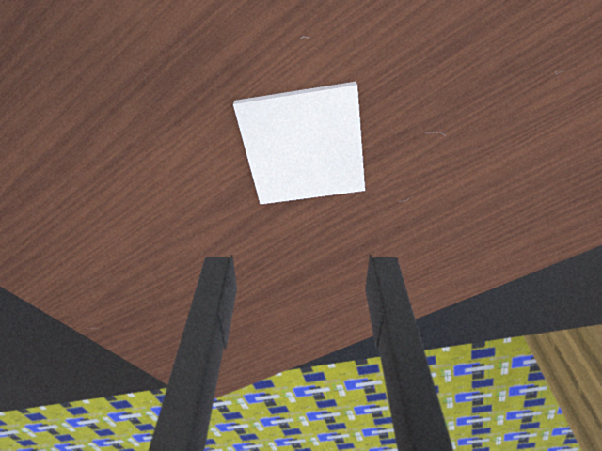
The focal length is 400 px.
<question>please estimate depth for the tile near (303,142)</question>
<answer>Approximately 224 millimeters.</answer>
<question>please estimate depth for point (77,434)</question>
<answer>Approximately 2134 millimeters.</answer>
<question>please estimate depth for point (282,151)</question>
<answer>Approximately 228 millimeters.</answer>
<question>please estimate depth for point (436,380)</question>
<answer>Approximately 1793 millimeters.</answer>
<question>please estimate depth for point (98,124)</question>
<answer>Approximately 224 millimeters.</answer>
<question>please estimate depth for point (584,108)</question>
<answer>Approximately 217 millimeters.</answer>
